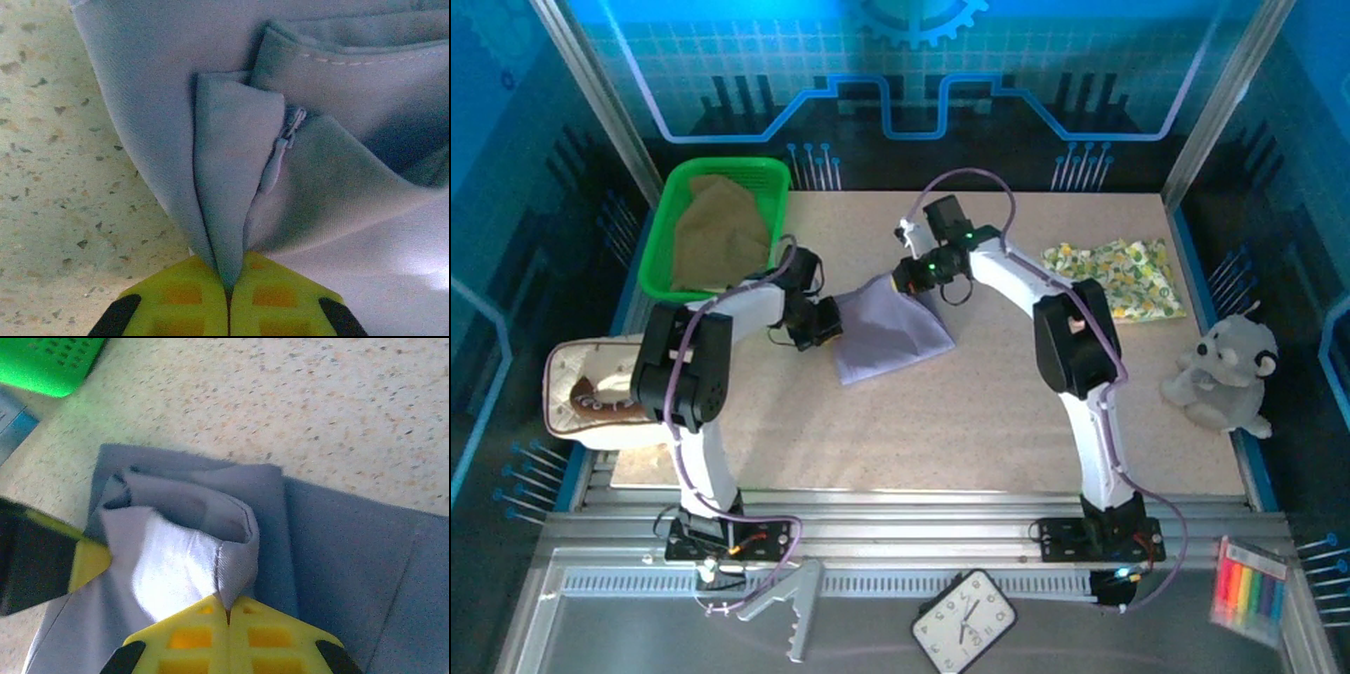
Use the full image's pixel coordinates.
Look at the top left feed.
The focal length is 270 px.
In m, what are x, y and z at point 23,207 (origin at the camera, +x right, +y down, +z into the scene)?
(-0.052, 0.011, 0.070)

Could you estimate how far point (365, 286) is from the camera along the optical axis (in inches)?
4.92

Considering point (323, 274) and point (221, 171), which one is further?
point (323, 274)

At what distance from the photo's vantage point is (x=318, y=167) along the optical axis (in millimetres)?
88

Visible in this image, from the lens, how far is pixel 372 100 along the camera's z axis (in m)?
0.088

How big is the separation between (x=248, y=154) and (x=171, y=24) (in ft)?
0.129

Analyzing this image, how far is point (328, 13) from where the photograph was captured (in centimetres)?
8.0

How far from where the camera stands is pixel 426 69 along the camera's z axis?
0.285 ft

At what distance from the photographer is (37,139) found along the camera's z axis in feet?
0.217

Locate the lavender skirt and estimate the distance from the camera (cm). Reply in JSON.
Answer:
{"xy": [231, 161], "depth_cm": 7.8}

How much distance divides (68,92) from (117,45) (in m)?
0.017

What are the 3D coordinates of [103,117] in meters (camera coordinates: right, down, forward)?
(-0.032, -0.013, 0.070)

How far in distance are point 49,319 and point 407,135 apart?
0.135 metres

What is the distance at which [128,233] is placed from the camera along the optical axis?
3.30 inches

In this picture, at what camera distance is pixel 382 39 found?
0.084 metres

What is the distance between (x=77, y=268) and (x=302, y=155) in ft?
0.253

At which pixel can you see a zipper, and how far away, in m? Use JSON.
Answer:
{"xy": [273, 168], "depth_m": 0.085}

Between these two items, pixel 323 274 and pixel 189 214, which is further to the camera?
pixel 323 274
